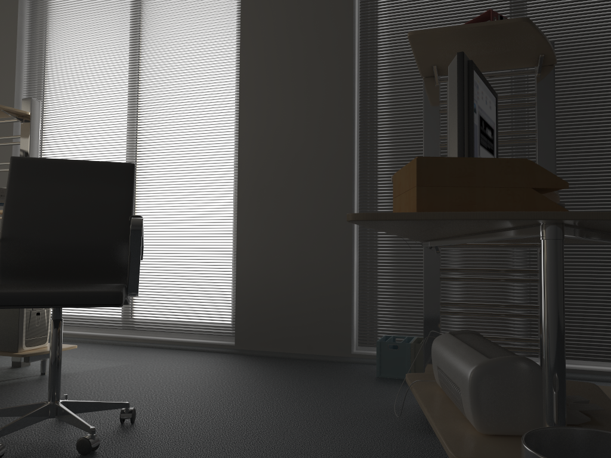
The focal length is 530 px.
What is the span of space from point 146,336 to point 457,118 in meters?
2.98

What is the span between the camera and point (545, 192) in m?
1.13

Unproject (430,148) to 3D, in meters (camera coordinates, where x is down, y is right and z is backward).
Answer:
(-0.36, 0.56, -2.35)

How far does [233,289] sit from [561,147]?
223cm

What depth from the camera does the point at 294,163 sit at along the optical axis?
3474 millimetres

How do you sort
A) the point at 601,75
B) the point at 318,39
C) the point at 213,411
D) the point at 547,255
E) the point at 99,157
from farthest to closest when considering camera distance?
the point at 99,157
the point at 318,39
the point at 601,75
the point at 213,411
the point at 547,255

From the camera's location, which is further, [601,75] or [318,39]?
[318,39]

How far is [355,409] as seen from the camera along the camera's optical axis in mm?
2256

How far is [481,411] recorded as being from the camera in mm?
1088

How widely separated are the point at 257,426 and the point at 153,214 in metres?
2.25

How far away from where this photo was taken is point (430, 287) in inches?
91.4

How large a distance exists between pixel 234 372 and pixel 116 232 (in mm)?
1188

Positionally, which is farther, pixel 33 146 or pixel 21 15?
pixel 21 15

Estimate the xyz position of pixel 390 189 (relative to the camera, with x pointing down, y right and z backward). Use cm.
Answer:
(-25, 54, -333)

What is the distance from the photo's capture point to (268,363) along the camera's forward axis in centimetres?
321

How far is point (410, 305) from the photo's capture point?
3.25m

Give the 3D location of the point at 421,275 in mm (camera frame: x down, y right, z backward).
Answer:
(284, 712, -3245)

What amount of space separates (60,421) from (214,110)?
2.37m

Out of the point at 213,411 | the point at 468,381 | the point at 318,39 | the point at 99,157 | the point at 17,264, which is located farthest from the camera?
the point at 99,157

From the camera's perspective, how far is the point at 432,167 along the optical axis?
105 centimetres

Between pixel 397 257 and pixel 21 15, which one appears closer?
pixel 397 257

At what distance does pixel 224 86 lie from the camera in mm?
3883

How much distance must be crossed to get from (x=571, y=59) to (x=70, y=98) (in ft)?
11.8
